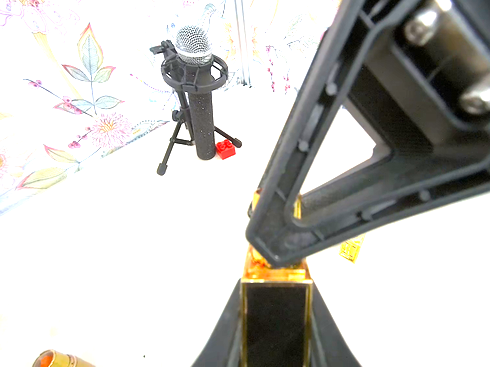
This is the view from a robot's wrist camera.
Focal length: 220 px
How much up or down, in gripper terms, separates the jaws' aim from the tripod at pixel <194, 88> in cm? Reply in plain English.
I'd say 4.0 cm up.
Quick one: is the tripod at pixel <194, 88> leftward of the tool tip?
yes
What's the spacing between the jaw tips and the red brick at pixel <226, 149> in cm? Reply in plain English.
Roughly 38.9 cm.
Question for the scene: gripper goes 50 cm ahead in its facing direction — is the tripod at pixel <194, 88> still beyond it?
no
